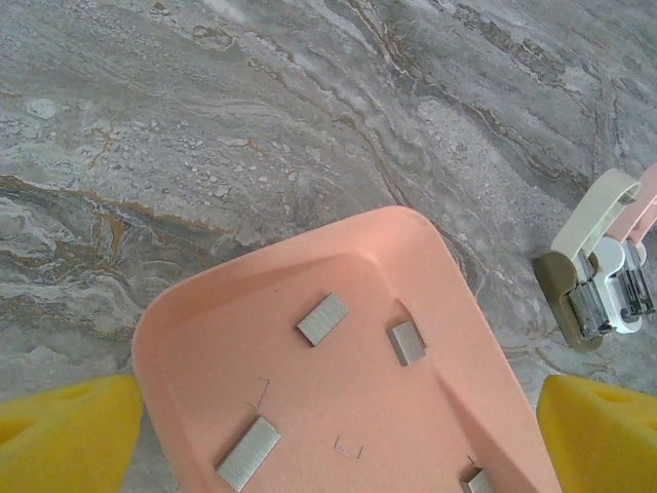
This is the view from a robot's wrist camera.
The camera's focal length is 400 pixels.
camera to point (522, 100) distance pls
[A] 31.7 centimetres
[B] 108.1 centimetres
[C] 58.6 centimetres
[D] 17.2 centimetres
[A] 31.7 centimetres
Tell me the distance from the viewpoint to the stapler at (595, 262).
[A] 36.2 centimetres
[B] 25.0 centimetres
[B] 25.0 centimetres
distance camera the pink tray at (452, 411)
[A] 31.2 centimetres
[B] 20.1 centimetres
[B] 20.1 centimetres
